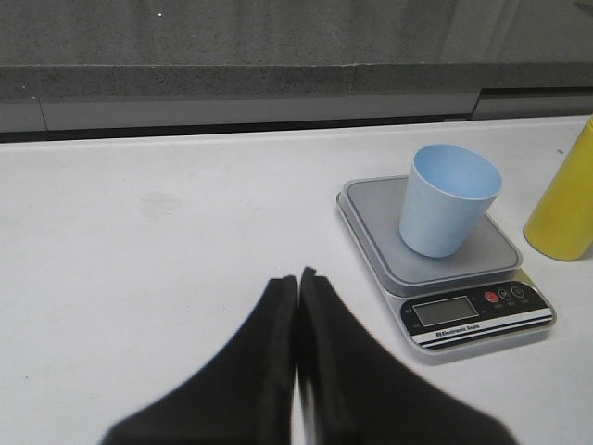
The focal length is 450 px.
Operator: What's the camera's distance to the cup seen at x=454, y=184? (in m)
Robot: 0.421 m
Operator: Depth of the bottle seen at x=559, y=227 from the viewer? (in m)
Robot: 0.469 m
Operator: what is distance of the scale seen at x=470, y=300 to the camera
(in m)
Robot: 0.403 m
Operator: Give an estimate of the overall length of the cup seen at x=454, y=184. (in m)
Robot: 0.101 m
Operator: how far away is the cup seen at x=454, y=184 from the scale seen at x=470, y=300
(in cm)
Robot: 10.5 cm
